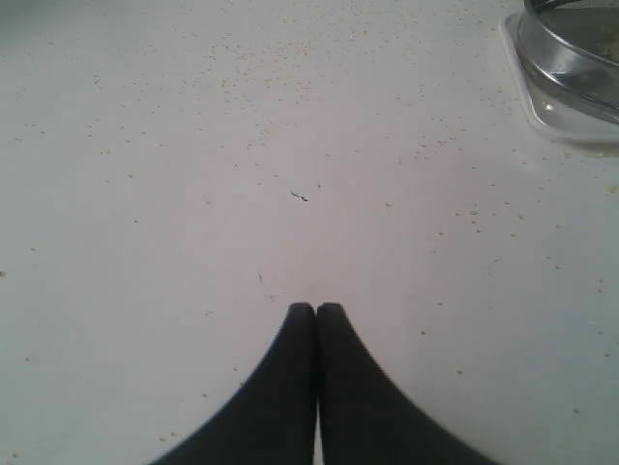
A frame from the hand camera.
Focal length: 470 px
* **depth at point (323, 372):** 8.7 cm
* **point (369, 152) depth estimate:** 35.0 cm
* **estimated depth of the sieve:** 33.6 cm
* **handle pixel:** no handle in this image
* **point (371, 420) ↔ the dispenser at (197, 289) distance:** dispenser not visible
